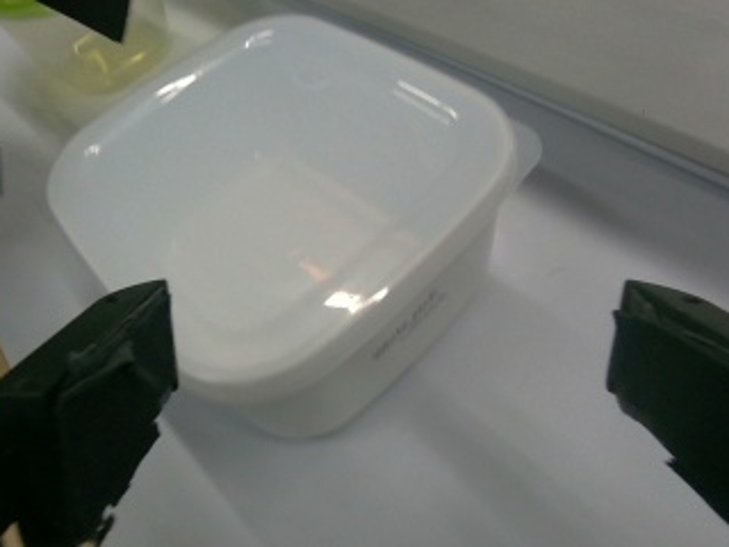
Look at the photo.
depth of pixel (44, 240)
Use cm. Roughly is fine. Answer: Close to 23cm.
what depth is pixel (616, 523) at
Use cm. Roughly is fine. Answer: It's roughly 14cm from the lens.
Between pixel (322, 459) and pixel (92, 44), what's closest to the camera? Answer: Looks like pixel (322, 459).
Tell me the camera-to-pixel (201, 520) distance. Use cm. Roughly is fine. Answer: 15cm or so.
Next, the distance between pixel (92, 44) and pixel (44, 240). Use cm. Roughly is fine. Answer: My estimate is 11cm.
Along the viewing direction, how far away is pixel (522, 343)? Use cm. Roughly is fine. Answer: Close to 17cm.
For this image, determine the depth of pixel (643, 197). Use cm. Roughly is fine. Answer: The depth is 19cm.
